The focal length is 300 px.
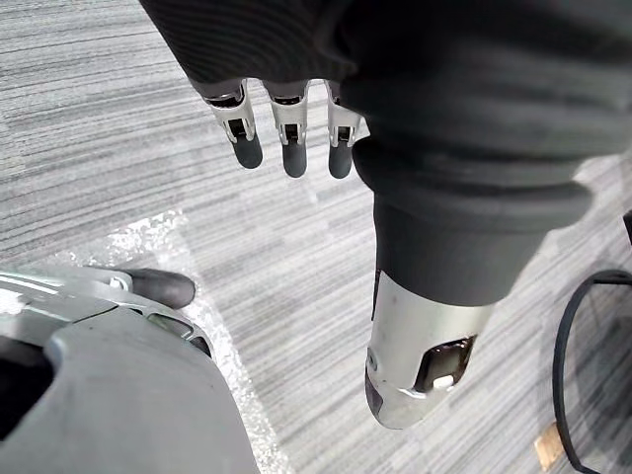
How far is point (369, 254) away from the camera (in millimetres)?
683

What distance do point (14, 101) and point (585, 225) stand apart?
1.484m

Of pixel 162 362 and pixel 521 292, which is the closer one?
pixel 162 362

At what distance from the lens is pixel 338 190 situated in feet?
2.137

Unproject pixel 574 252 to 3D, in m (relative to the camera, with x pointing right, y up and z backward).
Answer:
(0.830, -0.021, -0.993)

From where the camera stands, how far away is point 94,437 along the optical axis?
0.098 m

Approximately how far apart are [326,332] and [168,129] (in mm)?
489

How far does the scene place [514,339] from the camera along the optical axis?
87.4cm

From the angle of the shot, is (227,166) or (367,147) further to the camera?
(227,166)

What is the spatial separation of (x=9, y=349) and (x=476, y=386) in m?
0.930

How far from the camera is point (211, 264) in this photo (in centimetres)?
54.5

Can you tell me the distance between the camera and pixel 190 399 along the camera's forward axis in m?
0.153

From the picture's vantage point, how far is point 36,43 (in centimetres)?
45.3

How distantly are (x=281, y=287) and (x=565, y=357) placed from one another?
95.4 cm

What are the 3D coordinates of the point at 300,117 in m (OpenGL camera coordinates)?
(-0.013, 0.069, -0.160)

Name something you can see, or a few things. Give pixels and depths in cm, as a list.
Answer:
- grey carpet (119, 148): 49.3 cm

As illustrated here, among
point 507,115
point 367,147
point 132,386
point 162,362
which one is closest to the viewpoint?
point 507,115

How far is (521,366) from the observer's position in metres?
0.878
